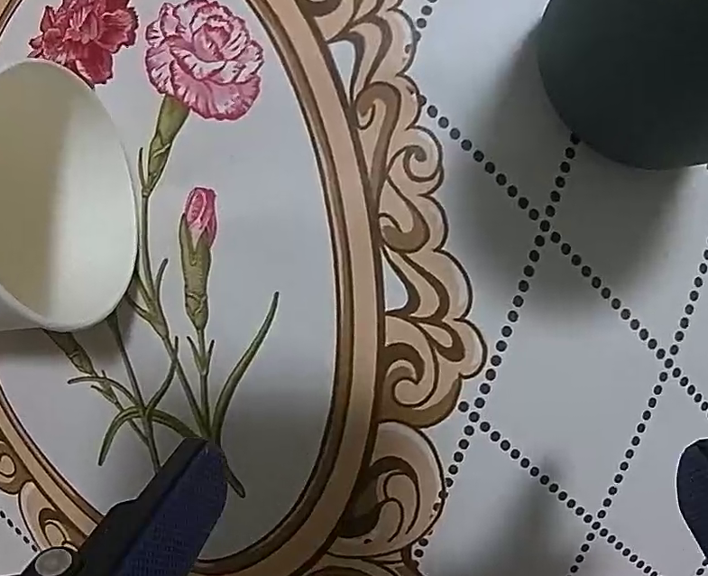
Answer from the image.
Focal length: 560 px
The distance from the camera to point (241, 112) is 6.6 inches.
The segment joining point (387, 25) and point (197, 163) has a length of 2.9 inches.
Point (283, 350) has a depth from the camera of 6.9 inches.
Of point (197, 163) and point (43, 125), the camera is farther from point (197, 163).
